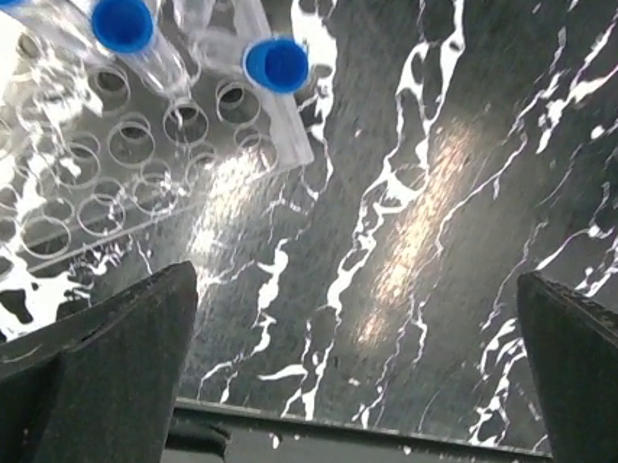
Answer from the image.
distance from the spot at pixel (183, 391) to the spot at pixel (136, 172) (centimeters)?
About 10.8 cm apart.
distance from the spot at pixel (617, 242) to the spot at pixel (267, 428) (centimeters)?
About 21.9 cm apart.
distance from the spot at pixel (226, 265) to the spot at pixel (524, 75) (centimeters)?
About 16.3 cm apart.
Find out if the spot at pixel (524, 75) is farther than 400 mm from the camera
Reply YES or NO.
NO.
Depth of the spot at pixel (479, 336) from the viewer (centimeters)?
The spot at pixel (479, 336) sits about 30.9 cm away.
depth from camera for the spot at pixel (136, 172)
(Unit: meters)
Close to 0.228 m.
